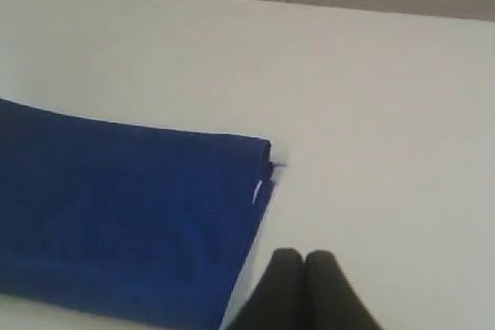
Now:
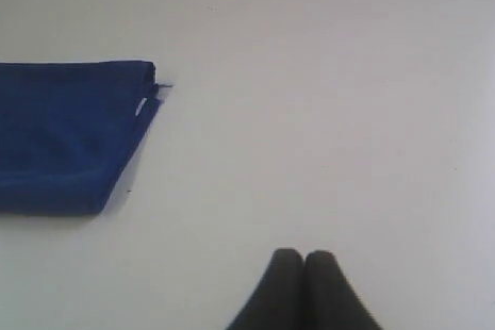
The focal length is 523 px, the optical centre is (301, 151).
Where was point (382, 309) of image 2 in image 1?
out of view
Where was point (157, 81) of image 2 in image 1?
[271, 159]
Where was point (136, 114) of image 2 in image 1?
[253, 202]
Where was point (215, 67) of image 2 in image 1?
[329, 142]
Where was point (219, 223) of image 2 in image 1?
out of view
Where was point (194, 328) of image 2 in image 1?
out of view
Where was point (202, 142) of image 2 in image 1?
[314, 247]
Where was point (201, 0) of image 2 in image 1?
[318, 42]
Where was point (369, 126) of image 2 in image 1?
[491, 248]
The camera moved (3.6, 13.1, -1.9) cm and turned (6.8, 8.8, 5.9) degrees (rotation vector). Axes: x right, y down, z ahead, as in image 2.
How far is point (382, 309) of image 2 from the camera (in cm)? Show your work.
Same point in image 1: out of view, so can't triangulate
Depth by eye ≈ 29.1 cm
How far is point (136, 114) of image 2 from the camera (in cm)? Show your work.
Same point in image 1: (253, 202)
Lens distortion: small
With the camera's turn undone = (253, 202) rotated by (-6.8, -8.8, -5.9) degrees = (178, 277)
Parallax in y = 277 - 114 = 163 px
Pixels from centre = 277 - 151 = 126 px
Depth = (focal length × move down - pixels from centre × move ahead) / parallax = (523 × 13.1 - 126 × (-1.9)) / 163 = (6851.3 - (-239.4)) / 163 = 7090.7 / 163 = 43.5 cm
